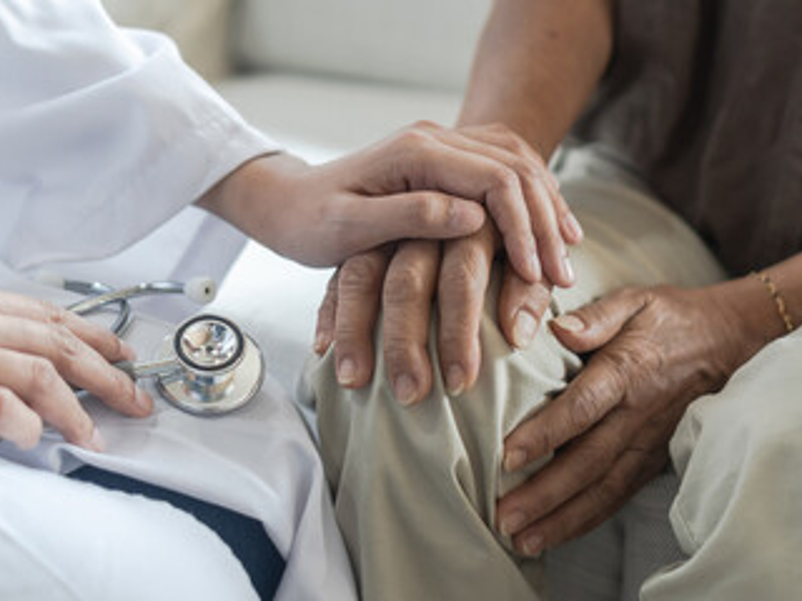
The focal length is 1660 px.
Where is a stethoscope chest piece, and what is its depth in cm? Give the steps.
Pixel: (209, 366)
Opposite edges: (156, 374), (261, 364)
Size in the image = √((261 − 156)² + (374 − 364)²) = 105 px
Physical size ≈ 4.7 cm
Depth = focal length × physical size ÷ size in the image = 1660 × 4.7 ÷ 105 = 74.3 cm
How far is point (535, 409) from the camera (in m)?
0.745
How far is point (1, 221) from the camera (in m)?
0.842
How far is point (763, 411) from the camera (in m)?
0.685
